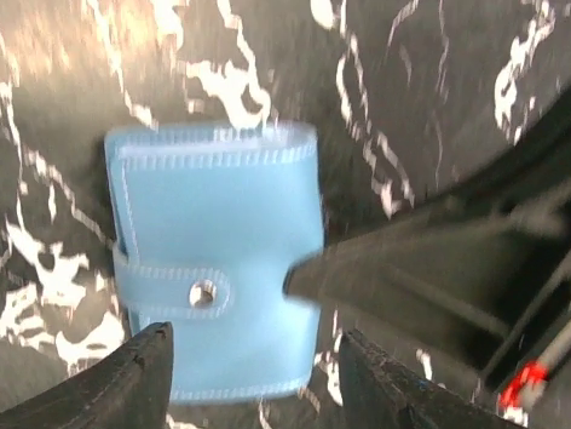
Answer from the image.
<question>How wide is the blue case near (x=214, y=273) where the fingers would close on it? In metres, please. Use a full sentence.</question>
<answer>Width-wise, the blue case near (x=214, y=273) comes in at 0.072 metres.</answer>
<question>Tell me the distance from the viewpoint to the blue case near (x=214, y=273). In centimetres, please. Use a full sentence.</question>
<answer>Measured from the camera, the blue case near (x=214, y=273) is 18.9 centimetres away.</answer>
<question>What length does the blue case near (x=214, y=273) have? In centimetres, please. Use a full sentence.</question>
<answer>Judging from the image, the blue case near (x=214, y=273) is about 10.7 centimetres long.</answer>
